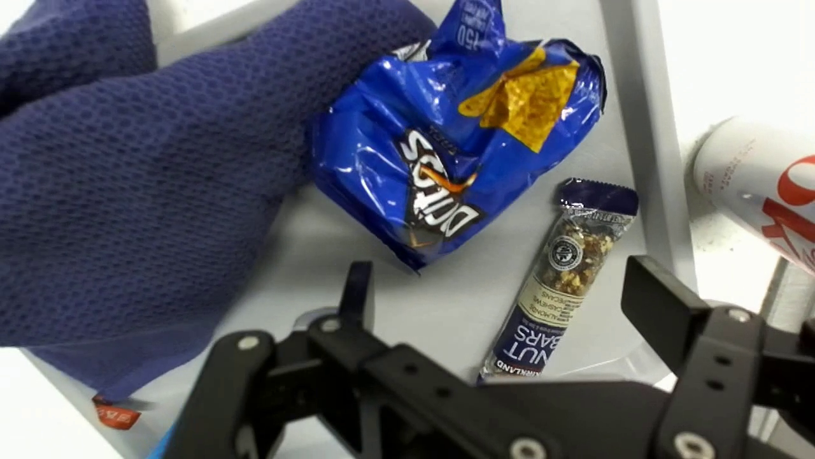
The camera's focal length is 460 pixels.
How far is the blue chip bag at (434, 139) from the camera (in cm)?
19.4
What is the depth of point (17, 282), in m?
0.206
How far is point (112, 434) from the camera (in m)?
0.335
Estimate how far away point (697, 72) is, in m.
0.242
